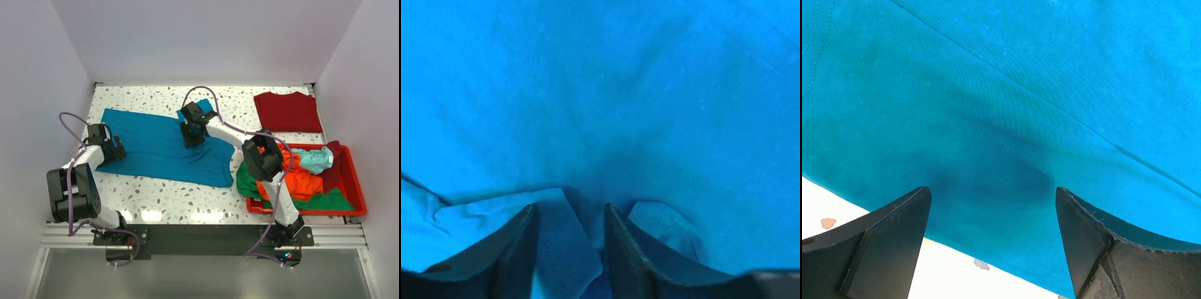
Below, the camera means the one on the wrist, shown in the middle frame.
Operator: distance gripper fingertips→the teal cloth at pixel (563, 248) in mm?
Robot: 21 millimeters
